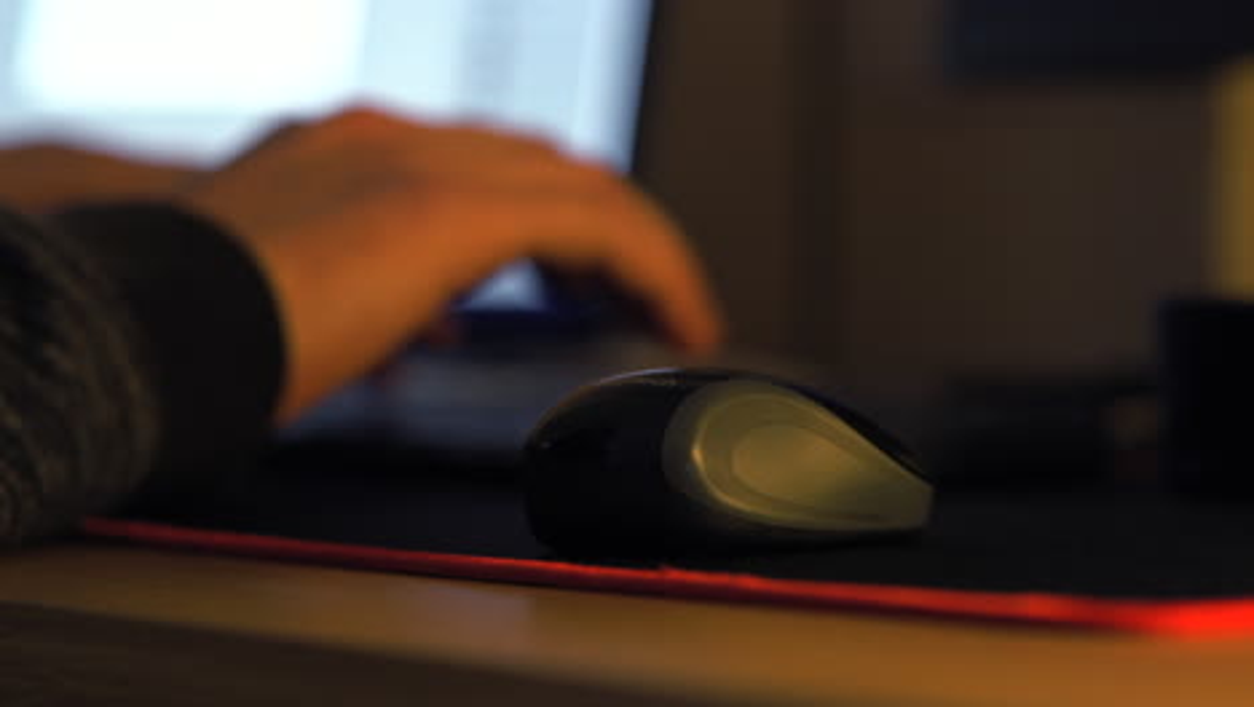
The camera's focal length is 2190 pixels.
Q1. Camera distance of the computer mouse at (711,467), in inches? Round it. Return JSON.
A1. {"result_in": 18}

